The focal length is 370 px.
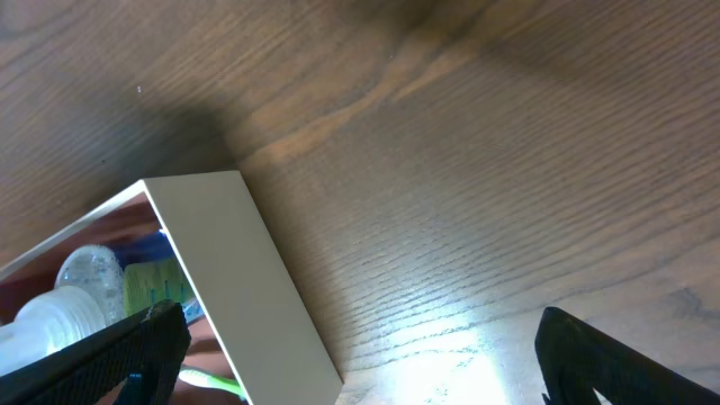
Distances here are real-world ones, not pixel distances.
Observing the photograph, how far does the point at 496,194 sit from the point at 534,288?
0.07 metres

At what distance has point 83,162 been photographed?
1.088 ft

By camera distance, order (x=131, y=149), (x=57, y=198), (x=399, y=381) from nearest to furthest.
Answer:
(x=399, y=381)
(x=131, y=149)
(x=57, y=198)

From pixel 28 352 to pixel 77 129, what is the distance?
229 millimetres

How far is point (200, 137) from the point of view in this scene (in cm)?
29.3

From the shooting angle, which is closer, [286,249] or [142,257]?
[142,257]

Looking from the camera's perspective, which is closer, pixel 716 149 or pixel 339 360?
pixel 716 149

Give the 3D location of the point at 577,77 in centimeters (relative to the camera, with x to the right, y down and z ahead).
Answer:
(13.1, -7.3, 21.4)

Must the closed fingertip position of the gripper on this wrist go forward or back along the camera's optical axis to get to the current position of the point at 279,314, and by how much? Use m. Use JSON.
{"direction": "forward", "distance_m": 0.156}

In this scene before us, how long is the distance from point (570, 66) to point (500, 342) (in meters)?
0.18

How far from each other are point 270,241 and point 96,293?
0.12 metres

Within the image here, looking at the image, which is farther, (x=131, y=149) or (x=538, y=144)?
(x=131, y=149)

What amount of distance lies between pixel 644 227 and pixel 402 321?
0.16m

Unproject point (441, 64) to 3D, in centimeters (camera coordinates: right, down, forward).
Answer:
(5.5, -8.8, 23.5)

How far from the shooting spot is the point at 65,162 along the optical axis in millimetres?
338

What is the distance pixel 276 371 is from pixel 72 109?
0.980 feet

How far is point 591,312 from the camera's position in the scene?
22.8 cm

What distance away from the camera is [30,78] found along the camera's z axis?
1.106 ft

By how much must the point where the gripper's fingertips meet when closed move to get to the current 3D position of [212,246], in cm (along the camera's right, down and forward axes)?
(-8.8, -0.7, 12.8)

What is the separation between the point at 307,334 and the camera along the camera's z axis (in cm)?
27.1

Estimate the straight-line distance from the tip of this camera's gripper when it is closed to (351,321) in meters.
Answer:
0.19

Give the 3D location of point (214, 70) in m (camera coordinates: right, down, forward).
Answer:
(-0.110, -0.101, 0.282)

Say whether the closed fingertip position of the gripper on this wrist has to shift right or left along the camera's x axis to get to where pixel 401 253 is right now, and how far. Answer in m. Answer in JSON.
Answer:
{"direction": "right", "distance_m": 0.032}

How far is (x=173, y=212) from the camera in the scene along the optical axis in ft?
0.68

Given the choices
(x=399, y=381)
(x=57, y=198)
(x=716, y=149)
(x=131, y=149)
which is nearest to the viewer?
(x=716, y=149)

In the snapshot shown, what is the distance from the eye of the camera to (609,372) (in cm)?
6.8

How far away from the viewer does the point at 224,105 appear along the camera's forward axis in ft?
0.93
